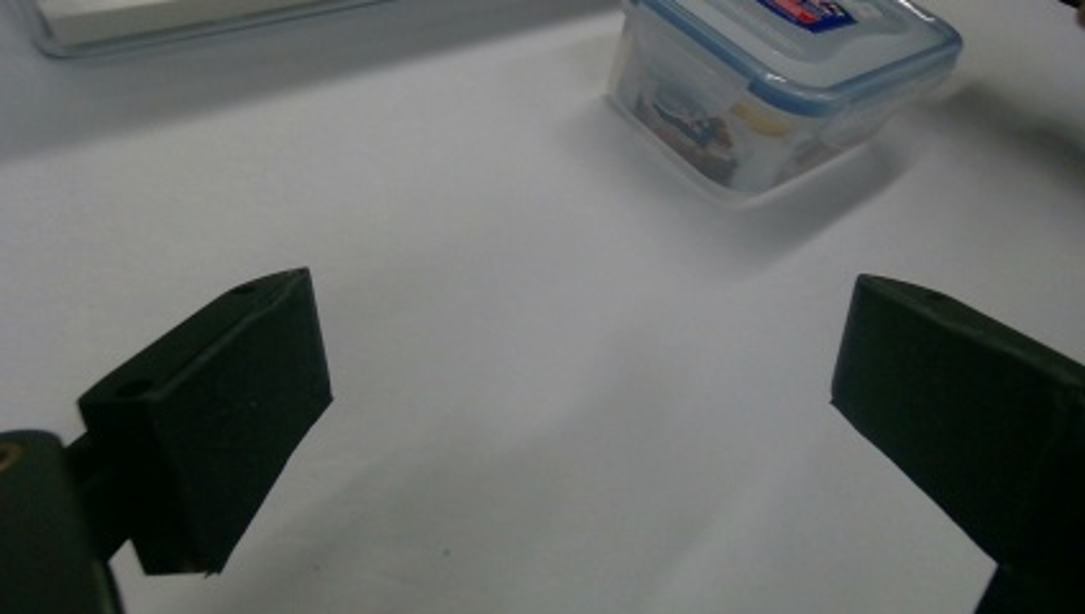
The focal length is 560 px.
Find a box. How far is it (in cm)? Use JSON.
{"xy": [779, 88], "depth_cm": 17.0}
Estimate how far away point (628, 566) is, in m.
0.122
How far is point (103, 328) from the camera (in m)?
0.131
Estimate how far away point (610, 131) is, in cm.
22.2
